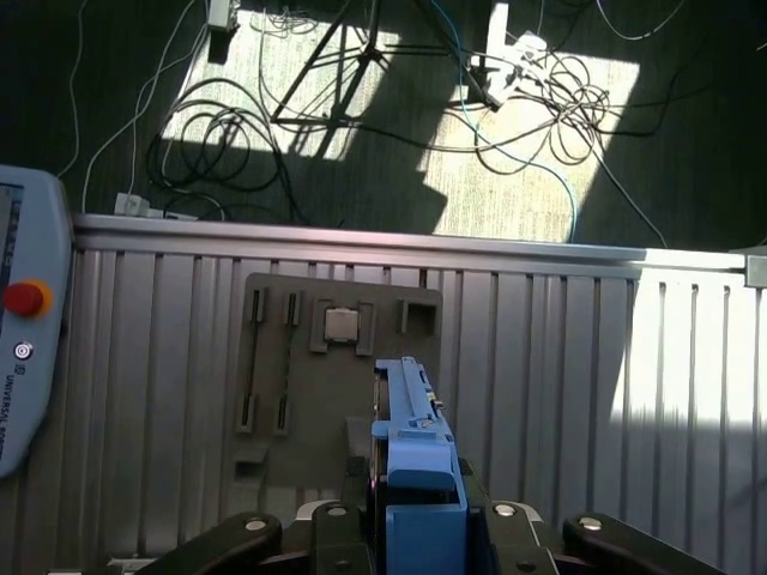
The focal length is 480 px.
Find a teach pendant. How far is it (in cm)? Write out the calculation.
Position in the image: (25, 324)
Endpoints: (36, 170), (36, 431)
Apparent span = 431 - 170 = 261 px
Real span ≈ 25.1 cm
Depth = focal length × real span / apparent span = 480 × 25.1 / 261 = 46.2 cm
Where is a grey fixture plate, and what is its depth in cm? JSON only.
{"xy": [300, 361], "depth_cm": 49.1}
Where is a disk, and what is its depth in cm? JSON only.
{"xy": [410, 436], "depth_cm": 12.6}
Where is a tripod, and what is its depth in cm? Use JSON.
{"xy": [370, 53], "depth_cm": 137.9}
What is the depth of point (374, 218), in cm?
137.4
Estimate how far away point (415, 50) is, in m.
1.397
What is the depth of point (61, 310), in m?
0.456
